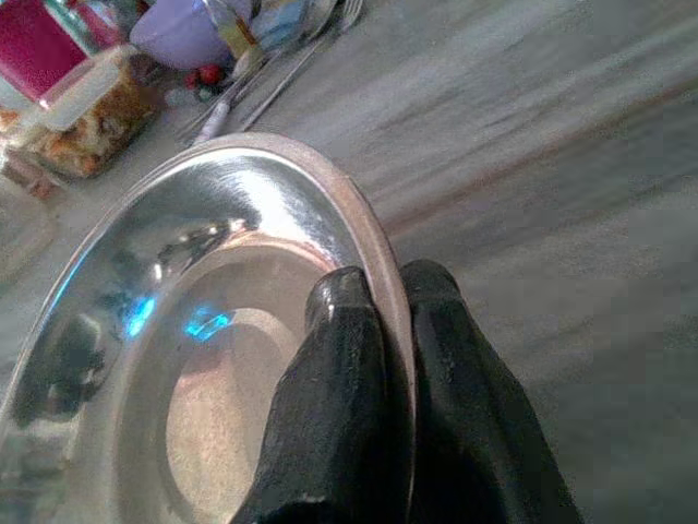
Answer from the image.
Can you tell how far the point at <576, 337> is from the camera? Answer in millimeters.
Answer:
105 mm
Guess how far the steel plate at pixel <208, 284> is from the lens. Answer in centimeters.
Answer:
17 cm
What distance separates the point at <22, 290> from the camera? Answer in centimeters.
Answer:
33 cm
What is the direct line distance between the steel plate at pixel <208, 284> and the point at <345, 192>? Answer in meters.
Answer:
0.09 m
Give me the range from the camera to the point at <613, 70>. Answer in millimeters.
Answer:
158 mm
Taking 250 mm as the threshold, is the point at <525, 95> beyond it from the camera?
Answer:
no
